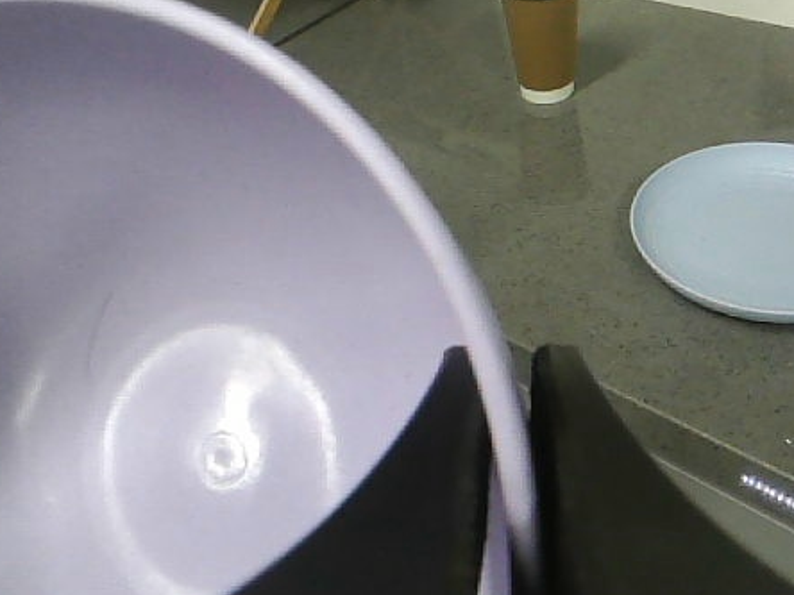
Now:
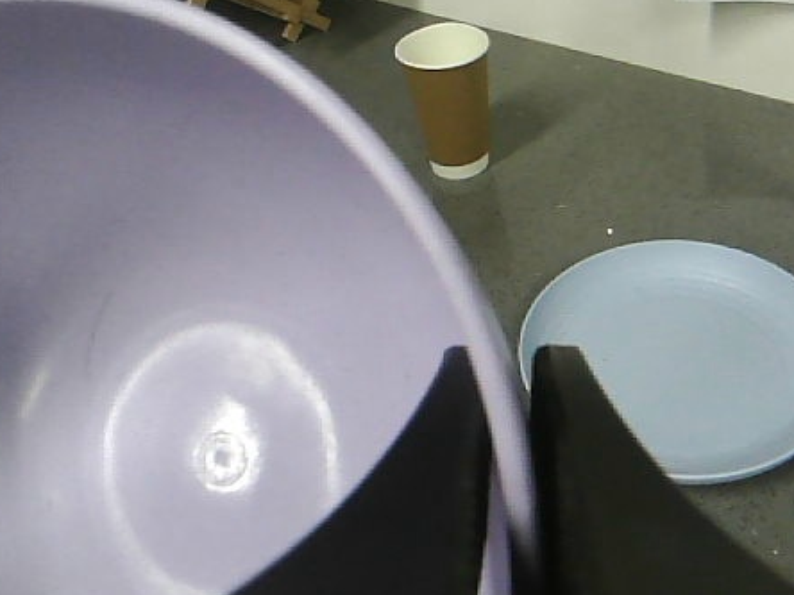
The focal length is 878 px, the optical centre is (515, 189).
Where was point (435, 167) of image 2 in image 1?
[526, 92]
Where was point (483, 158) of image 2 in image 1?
[570, 84]
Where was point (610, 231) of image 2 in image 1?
[692, 142]
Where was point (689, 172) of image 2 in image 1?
[757, 95]
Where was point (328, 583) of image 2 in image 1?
on the gripper
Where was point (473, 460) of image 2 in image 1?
on the gripper
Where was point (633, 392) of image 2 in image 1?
[730, 261]
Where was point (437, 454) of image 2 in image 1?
on the gripper
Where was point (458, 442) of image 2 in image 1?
on the gripper
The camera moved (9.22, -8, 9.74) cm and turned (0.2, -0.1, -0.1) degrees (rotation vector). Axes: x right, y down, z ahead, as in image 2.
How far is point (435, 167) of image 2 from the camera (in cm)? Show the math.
In image 1: (526, 92)
Lens distortion: small
Corrected for the turn = (526, 92) rotated by (-0.2, 0.1, 0.1) degrees = (528, 95)
Parallax in x = 528 - 435 = 93 px
Pixels from centre = 528 - 515 = 13 px
Depth = (focal length · move right - pixels from centre · move ahead) / parallax = (878 · 9.22 - 13 · 9.74) / 93 = (8095.16 - 126.62) / 93 = 7968.54 / 93 = 85.7 cm
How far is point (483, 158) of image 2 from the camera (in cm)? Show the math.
In image 1: (570, 84)
Lens distortion: small
Corrected for the turn = (570, 84) rotated by (-0.2, 0.1, 0.1) degrees = (572, 87)
Parallax in x = 572 - 483 = 89 px
Pixels from centre = 572 - 515 = 57 px
Depth = (focal length · move right - pixels from centre · move ahead) / parallax = (878 · 9.22 - 57 · 9.74) / 89 = (8095.16 - 555.18) / 89 = 7539.98 / 89 = 84.7 cm
